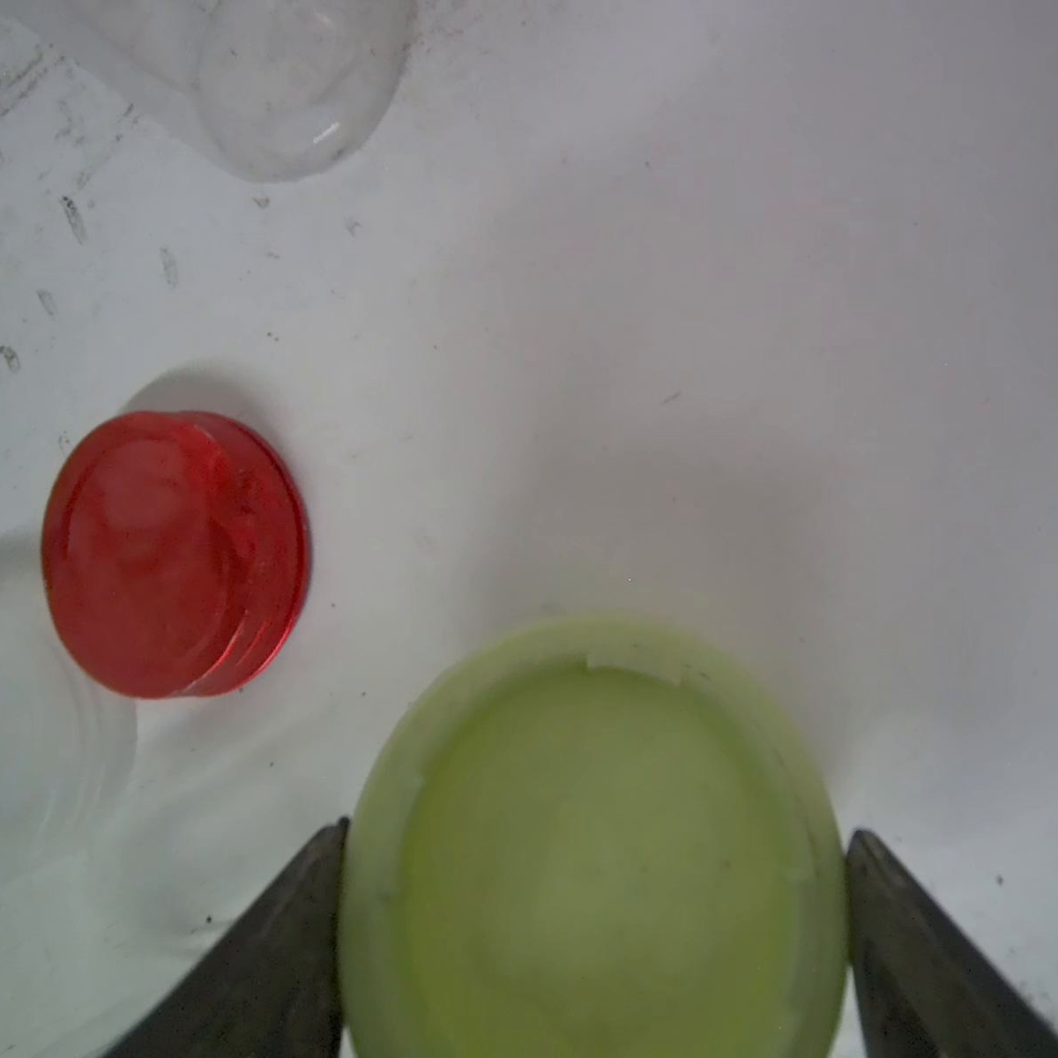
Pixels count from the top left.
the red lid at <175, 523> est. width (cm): 6.3
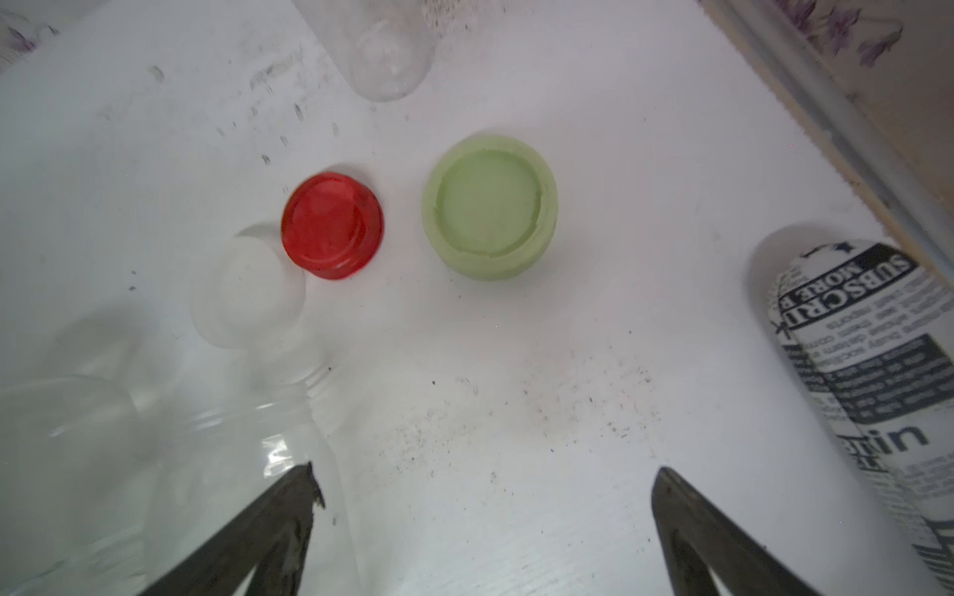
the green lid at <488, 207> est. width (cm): 7.9
